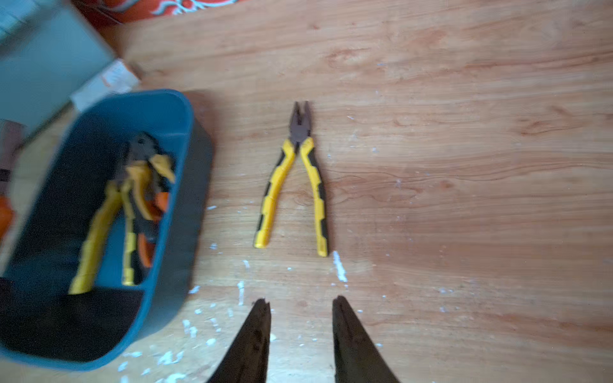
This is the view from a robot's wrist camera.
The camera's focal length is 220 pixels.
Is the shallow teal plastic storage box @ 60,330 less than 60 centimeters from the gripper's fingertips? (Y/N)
Y
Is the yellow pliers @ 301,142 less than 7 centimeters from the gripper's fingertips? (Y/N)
N
